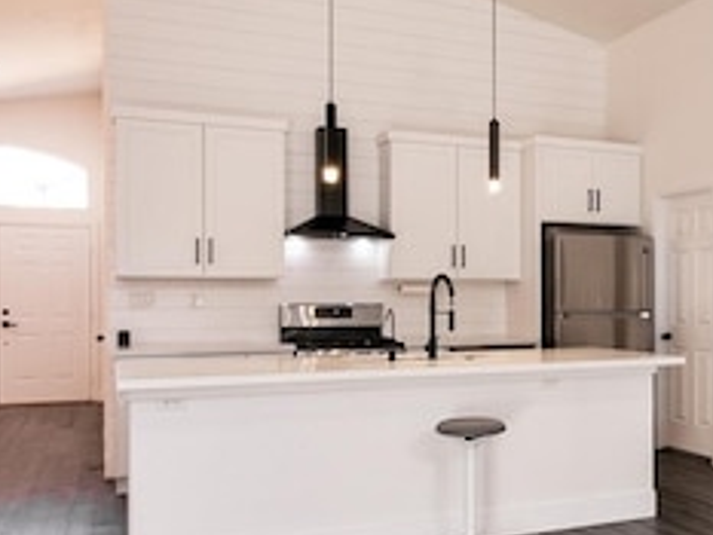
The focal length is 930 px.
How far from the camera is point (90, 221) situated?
11.6 metres

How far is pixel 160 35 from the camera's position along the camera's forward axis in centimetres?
696

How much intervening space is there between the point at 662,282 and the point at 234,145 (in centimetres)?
325

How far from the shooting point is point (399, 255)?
6.89 m

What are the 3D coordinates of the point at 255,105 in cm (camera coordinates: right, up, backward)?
(-64, 115, -706)

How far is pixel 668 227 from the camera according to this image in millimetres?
6928

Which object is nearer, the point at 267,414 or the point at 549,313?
the point at 267,414

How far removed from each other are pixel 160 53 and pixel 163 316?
180 cm

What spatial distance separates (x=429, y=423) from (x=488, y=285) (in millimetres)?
2914

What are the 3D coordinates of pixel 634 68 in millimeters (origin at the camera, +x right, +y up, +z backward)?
(2234, 1608, -7258)

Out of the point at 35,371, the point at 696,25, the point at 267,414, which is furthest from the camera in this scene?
the point at 35,371

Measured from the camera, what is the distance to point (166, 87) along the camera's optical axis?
6928 mm

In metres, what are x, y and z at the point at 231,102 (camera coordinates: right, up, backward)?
(-0.80, 1.16, -7.03)

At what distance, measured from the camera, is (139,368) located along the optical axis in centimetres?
458

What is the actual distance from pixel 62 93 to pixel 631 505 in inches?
327

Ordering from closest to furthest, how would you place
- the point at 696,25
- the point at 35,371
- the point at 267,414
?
the point at 267,414 → the point at 696,25 → the point at 35,371

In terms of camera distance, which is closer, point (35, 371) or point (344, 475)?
point (344, 475)

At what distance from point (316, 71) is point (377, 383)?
3325 millimetres

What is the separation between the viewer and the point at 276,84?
712 centimetres

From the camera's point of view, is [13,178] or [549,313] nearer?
[549,313]

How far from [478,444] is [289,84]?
3.48m

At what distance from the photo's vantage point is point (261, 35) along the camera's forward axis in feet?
23.3

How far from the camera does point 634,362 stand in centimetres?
474
